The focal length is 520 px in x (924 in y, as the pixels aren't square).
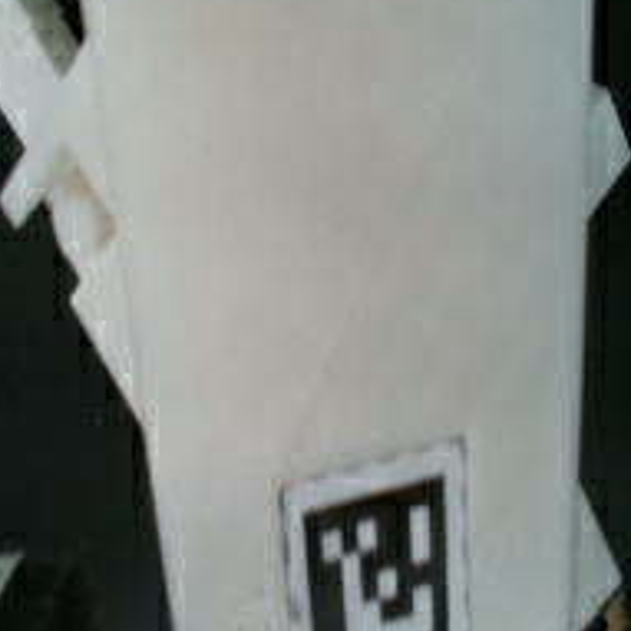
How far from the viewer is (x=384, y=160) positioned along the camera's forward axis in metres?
0.07

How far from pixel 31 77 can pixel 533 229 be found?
0.17 meters

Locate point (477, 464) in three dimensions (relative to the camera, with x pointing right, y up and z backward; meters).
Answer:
(0.024, -0.012, -0.076)

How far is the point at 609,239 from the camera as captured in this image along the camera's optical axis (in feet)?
0.81

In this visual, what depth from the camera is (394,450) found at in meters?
0.07

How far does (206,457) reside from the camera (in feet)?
0.24

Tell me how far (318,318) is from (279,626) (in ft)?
0.09

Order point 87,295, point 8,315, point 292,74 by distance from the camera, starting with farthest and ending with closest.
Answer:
point 8,315
point 87,295
point 292,74

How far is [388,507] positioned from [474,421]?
1.4 centimetres

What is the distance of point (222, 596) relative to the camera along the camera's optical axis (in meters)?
0.08

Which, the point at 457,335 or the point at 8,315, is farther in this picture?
the point at 8,315

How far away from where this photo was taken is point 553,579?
0.08 m

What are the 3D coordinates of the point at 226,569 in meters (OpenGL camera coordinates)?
(-0.013, -0.021, -0.075)

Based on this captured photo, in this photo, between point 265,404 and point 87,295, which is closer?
point 265,404

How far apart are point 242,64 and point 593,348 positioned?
247 millimetres

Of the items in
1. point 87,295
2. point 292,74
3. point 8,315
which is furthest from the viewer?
point 8,315

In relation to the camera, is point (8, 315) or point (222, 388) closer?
point (222, 388)

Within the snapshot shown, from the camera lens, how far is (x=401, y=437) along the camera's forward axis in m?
0.07

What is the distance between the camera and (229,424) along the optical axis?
71 millimetres

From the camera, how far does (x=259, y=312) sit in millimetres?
69

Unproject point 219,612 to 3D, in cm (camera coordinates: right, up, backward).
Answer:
(-1.4, -2.4, -7.6)

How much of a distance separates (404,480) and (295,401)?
0.02m

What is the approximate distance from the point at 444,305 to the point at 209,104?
0.112 feet
